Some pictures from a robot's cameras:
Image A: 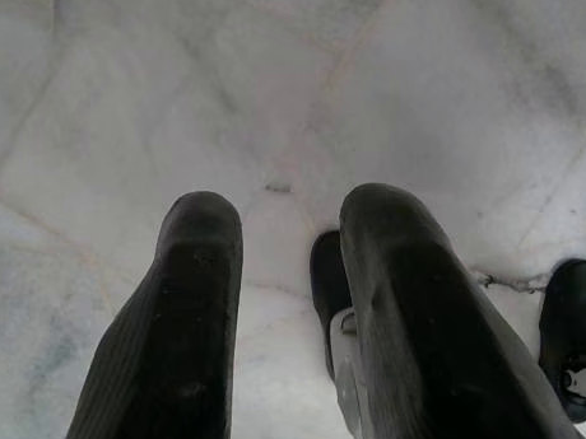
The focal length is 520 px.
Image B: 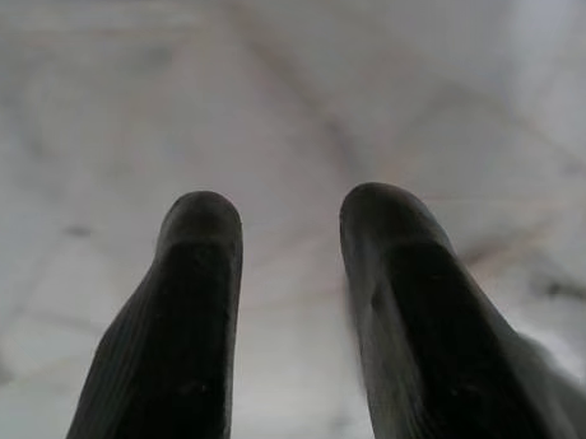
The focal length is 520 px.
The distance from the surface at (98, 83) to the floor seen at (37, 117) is 10.2 cm.
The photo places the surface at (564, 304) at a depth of 62.3 cm.
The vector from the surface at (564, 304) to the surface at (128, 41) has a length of 64.7 cm.
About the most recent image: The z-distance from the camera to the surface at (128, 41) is 69.7 cm.
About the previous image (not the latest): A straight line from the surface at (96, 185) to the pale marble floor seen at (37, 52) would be 19.3 cm long.
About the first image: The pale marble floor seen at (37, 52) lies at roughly 65.0 cm from the camera.
